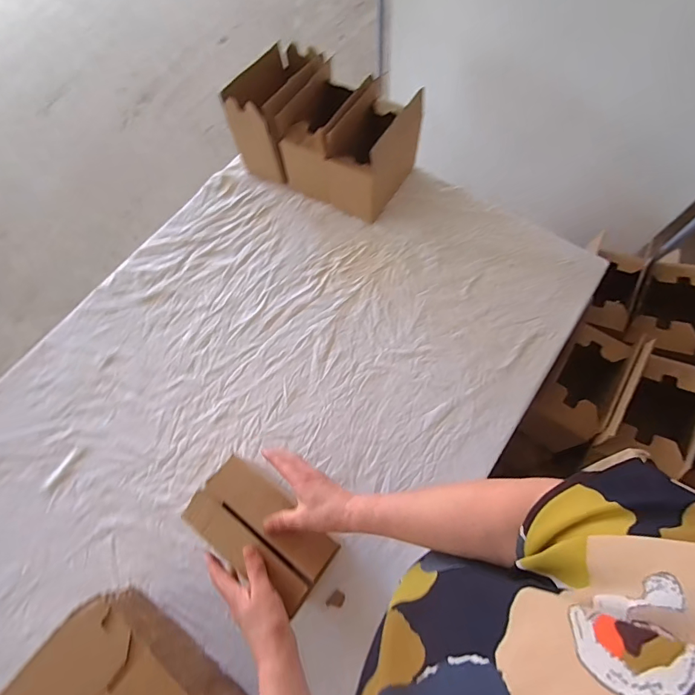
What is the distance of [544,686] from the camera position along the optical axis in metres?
0.194

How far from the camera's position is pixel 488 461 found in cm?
67.9

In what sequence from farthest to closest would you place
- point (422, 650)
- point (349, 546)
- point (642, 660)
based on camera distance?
point (349, 546), point (422, 650), point (642, 660)

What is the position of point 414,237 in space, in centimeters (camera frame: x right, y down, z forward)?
(14.2, -23.4, 85.6)

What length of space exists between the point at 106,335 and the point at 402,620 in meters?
0.737

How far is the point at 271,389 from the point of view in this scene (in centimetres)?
74.4

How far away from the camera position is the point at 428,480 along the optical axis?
0.668m

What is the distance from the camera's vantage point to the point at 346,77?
6.570 ft

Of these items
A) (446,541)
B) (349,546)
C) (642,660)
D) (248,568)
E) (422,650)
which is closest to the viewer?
(642,660)

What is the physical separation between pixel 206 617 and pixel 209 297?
0.557 metres

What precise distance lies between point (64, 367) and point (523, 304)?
35.07 inches

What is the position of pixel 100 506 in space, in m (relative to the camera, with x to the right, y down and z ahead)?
(-0.417, 0.268, 0.680)

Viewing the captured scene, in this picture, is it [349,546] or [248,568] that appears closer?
[248,568]

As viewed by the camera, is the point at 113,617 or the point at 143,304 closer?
the point at 113,617

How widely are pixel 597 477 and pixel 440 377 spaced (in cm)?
41.9

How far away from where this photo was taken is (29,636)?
61.6 cm

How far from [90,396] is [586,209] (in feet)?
3.680

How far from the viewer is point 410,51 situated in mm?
1035

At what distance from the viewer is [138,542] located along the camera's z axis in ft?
2.165

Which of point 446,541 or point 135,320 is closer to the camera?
point 446,541

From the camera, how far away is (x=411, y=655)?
1.021ft

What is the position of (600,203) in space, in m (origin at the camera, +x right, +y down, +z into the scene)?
(0.567, -0.323, 0.905)

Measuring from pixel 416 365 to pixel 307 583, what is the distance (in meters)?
0.404
